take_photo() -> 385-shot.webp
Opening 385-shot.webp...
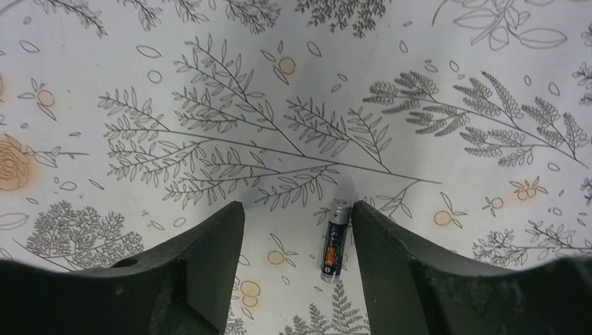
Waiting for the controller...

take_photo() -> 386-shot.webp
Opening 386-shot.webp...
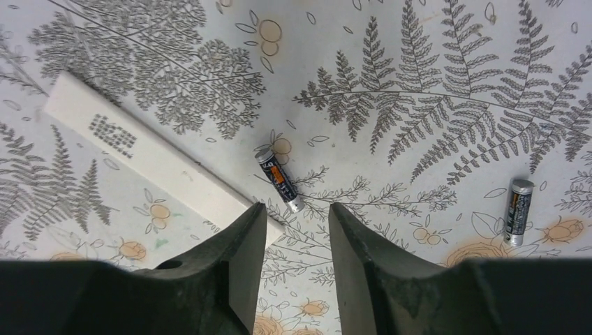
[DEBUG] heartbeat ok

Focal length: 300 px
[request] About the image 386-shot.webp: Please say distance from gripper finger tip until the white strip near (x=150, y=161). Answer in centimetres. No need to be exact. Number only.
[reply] 9
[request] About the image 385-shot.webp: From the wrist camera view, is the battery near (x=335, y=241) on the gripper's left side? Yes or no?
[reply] No
